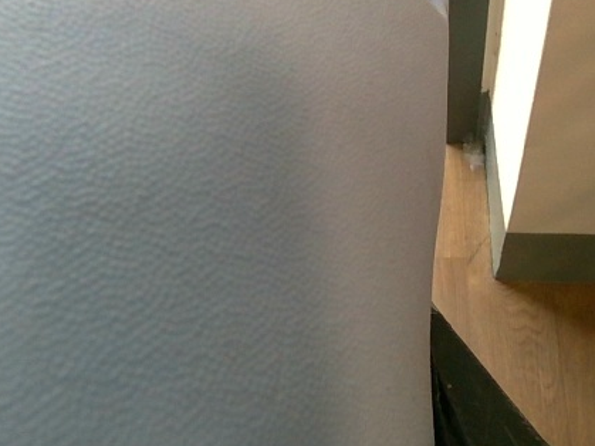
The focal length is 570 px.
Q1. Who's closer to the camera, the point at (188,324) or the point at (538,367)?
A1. the point at (188,324)

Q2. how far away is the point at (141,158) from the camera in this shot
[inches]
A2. 2.3 inches

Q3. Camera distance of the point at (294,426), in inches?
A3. 2.4 inches

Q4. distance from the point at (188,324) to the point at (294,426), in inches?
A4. 0.6 inches

